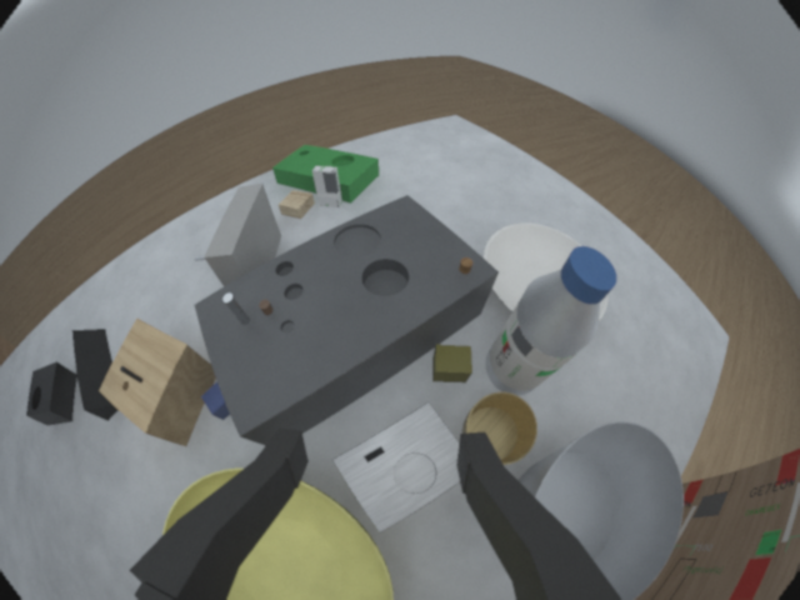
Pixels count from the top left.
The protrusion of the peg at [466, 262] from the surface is 0.3 in.
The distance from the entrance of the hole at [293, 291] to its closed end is 0.2 in.
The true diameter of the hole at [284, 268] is 0.6 in.
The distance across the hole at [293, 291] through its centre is 0.6 in.
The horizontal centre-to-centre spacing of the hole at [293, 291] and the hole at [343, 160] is 9.7 in.
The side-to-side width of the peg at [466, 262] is 0.4 in.
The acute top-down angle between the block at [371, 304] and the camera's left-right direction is 36°.
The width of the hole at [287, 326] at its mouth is 0.4 in.
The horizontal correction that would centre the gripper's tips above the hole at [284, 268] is 6.2 in.
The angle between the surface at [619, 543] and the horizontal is 82°.
